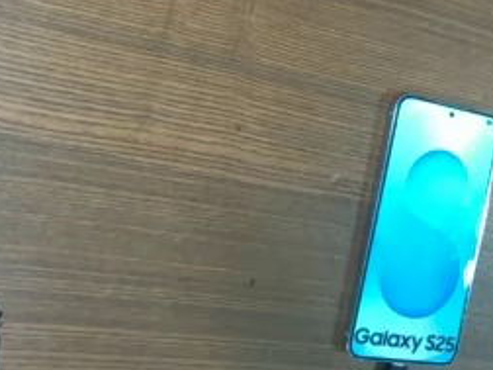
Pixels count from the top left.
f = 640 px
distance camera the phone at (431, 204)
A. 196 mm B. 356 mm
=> B
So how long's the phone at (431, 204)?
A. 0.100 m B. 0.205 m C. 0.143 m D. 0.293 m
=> C
